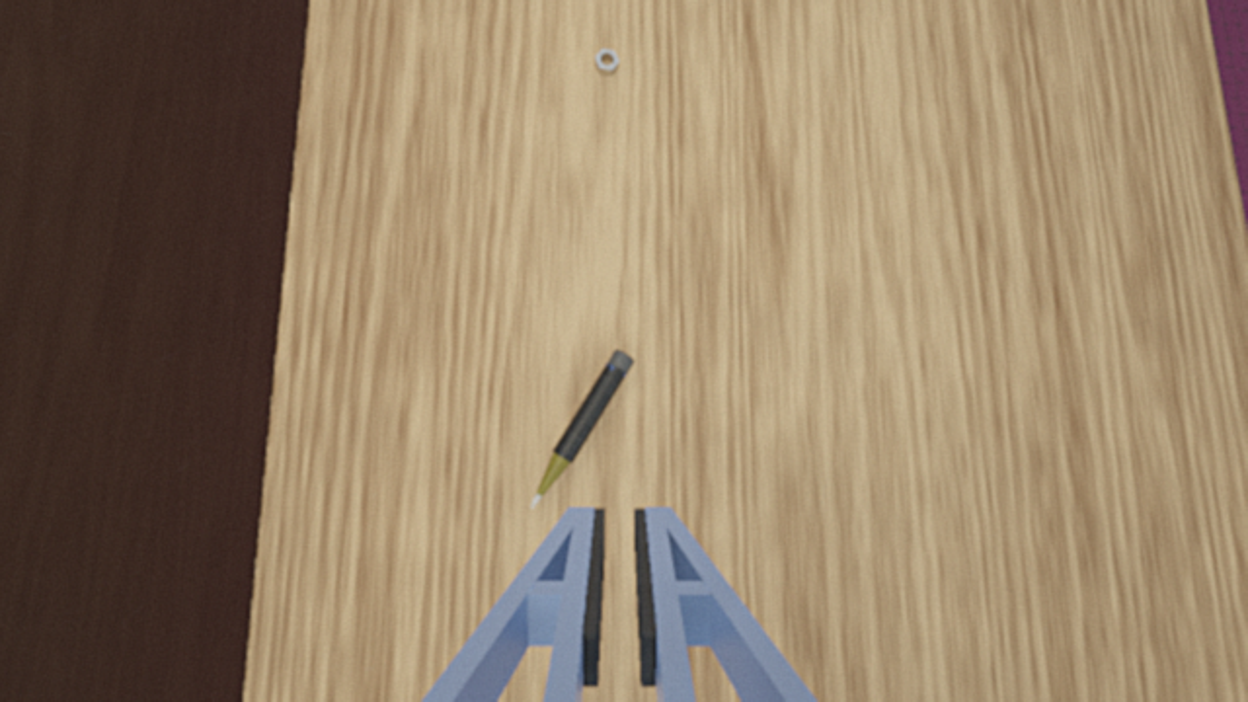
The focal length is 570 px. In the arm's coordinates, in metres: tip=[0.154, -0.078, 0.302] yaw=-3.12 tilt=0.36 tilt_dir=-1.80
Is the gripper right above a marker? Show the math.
Marker: pixel (585, 420)
Where the gripper would land: (580, 464)
Offset right in the image ≈ 0.004 m
Offset up in the image ≈ 0.029 m
Image right, in the arm's axes = (cos(yaw), sin(yaw)) = (cos(-3.12), sin(-3.12)) = (-1.000, -0.022)
Image up, in the arm's axes = (-sin(yaw), cos(yaw)) = (0.022, -1.000)
Move = offset right * image right + offset up * image up = 0.004 * (-1.000, -0.022) + 0.029 * (0.022, -1.000) = (-0.003, -0.029) m
Goal = tip + move = (0.154, -0.078) + (-0.003, -0.029) = (0.151, -0.107) m
Distance to move = sqrt((-0.003)^2 + (-0.029)^2) = 0.029 m
Lined up (within 0.02 m)? 0.029 >= 0.02, so no
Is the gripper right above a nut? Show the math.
Nut: pixel (607, 57)
Where the gripper would land: (580, 464)
Offset right in the image ≈ 0.018 m
Offset up in the image ≈ 0.304 m
Image right, in the arm's axes = (cos(yaw), sin(yaw)) = (cos(-3.12), sin(-3.12)) = (-1.000, -0.022)
Image up, in the arm's axes = (-sin(yaw), cos(yaw)) = (0.022, -1.000)
Move = offset right * image right + offset up * image up = 0.018 * (-1.000, -0.022) + 0.304 * (0.022, -1.000) = (-0.011, -0.304) m
Goal = tip + move = (0.154, -0.078) + (-0.011, -0.304) = (0.143, -0.382) m
Distance to move = sqrt((-0.011)^2 + (-0.304)^2) = 0.304 m
Lined up (within 0.02 m)? 0.304 >= 0.02, so no
